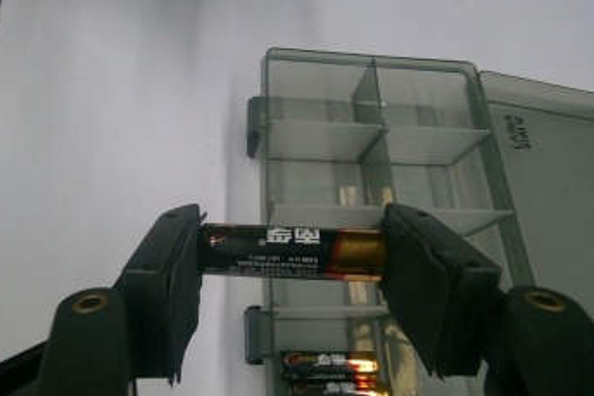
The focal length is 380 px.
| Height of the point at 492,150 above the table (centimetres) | 4 |
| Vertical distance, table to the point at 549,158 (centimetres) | 0 |
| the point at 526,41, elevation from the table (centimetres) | 0 |
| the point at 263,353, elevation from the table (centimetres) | 4 |
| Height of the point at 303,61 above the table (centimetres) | 4 |
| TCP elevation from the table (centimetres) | 10 |
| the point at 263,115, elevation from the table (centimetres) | 4 |
